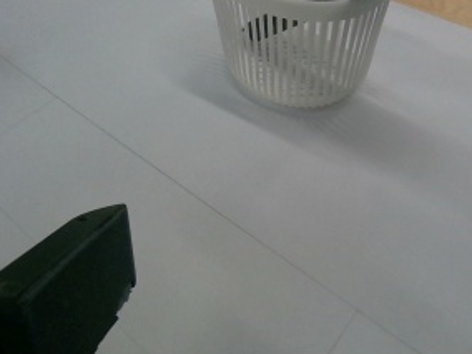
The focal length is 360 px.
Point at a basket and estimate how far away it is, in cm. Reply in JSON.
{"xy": [298, 44], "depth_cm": 23.8}
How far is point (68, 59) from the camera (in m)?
0.34
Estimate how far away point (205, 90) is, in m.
0.31
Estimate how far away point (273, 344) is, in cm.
20.2
